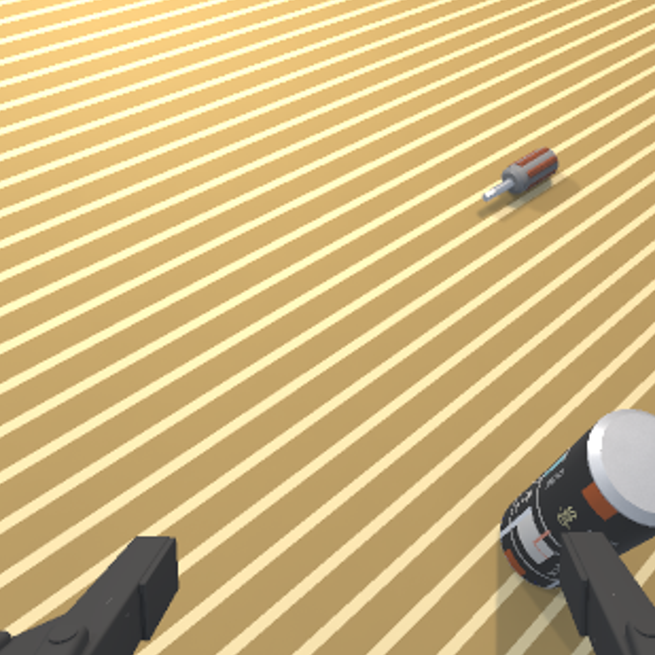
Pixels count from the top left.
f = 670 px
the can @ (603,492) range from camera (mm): 281
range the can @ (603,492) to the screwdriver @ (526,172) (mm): 319
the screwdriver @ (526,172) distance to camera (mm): 527
